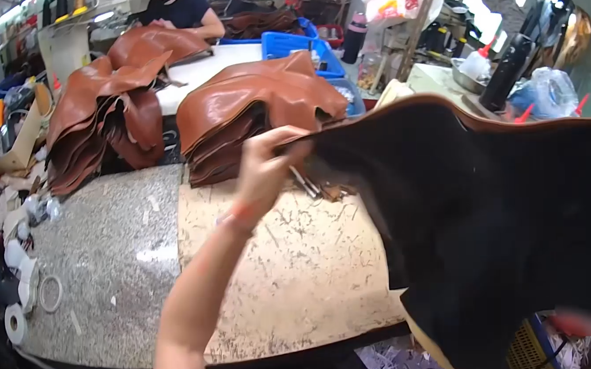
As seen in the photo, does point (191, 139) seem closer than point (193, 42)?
Yes

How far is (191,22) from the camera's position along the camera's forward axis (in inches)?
41.03

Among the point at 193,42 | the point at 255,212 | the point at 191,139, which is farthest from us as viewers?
the point at 193,42

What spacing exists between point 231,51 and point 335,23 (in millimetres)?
1927

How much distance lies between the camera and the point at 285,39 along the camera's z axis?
1.238 meters

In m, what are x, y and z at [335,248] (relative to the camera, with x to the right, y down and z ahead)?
(0.083, 0.136, 0.562)

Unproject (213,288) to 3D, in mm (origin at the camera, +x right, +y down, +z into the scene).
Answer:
(-104, 124, 305)

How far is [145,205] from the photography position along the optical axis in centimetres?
58.5

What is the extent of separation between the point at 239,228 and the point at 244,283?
0.226 m

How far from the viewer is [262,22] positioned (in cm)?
135.1

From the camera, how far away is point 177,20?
1.014m

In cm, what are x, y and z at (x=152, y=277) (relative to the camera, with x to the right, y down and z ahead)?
(-30.0, 18.2, 47.6)

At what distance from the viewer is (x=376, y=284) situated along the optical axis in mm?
512

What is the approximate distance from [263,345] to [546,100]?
0.789 metres

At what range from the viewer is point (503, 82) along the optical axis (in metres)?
0.454

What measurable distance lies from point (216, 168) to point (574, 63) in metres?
1.513

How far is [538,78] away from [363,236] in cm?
57.3

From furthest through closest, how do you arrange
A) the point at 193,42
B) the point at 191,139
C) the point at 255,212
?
the point at 193,42 > the point at 191,139 > the point at 255,212

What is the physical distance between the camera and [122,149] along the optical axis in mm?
584

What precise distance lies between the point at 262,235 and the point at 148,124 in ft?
1.446

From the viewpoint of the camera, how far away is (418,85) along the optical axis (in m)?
0.693

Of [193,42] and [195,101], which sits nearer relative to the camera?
[195,101]

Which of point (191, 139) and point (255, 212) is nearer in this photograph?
point (255, 212)
